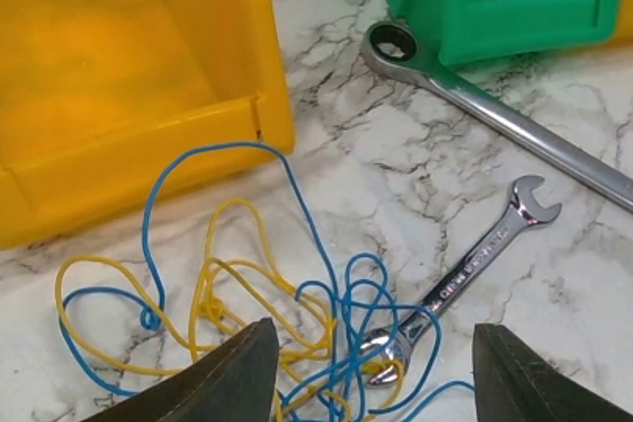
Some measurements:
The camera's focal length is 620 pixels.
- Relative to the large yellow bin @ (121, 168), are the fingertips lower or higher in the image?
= lower
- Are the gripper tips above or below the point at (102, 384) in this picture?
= above
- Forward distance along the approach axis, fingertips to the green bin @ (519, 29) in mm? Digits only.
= 229
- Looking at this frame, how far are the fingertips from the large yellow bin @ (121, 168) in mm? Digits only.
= 138
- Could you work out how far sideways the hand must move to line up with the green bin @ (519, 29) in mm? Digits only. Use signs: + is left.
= -68
